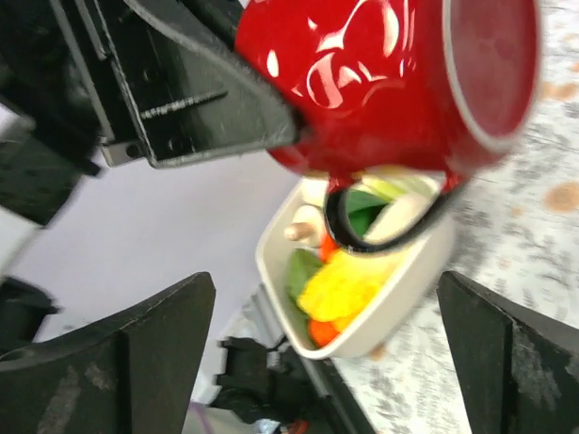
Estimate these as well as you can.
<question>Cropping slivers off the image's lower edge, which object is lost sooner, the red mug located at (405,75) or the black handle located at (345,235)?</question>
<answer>the black handle</answer>
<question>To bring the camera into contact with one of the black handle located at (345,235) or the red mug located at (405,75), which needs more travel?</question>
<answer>the black handle</answer>
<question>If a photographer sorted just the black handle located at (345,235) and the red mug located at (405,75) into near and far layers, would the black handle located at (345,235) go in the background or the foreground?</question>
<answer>the background</answer>
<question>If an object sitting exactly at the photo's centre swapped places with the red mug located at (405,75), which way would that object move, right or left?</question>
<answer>right</answer>
